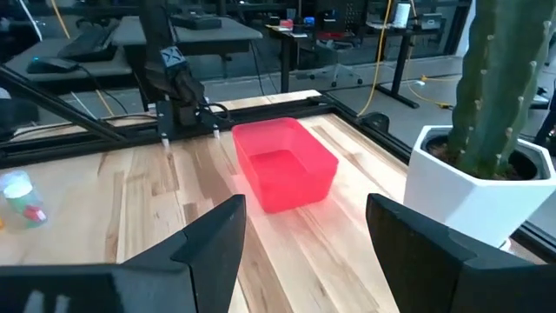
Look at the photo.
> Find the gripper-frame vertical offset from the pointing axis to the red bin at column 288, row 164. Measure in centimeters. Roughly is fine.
14 down
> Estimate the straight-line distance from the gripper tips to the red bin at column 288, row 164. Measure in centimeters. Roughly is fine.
42
